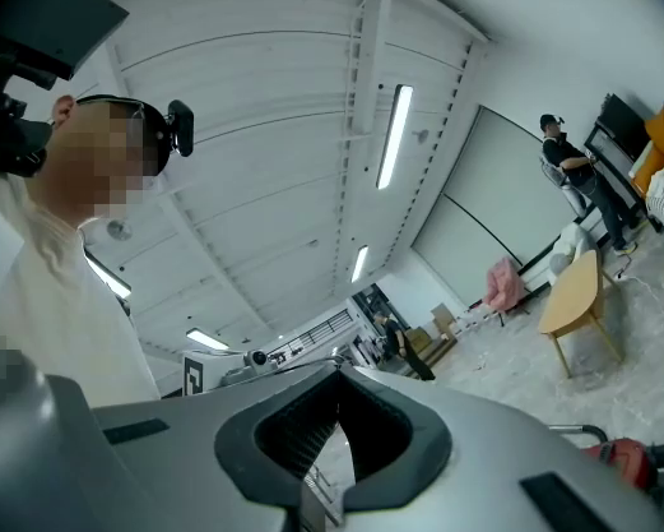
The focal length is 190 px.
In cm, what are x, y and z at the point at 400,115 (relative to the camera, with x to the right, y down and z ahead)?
(68.2, -152.3, 160.9)

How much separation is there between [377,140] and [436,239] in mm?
2827

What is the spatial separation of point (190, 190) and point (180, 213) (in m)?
0.24

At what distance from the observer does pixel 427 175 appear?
3.35 m

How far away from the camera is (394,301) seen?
6.47 meters

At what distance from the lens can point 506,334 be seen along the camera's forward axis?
2.20 meters

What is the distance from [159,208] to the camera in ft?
4.55

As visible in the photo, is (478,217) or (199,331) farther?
(478,217)

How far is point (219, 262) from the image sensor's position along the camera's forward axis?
2.26m

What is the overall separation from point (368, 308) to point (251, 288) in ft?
11.14

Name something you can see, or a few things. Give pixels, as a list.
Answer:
- vacuum cleaner (626, 457)

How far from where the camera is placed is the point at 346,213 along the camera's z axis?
9.333 ft

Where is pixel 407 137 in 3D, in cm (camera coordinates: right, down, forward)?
(107.6, -187.6, 240.7)

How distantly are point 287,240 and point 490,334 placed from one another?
380.4 centimetres

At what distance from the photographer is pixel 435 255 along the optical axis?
14.308ft

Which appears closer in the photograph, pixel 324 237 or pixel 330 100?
pixel 330 100

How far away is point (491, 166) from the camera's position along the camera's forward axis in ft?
7.92

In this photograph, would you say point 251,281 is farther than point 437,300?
No
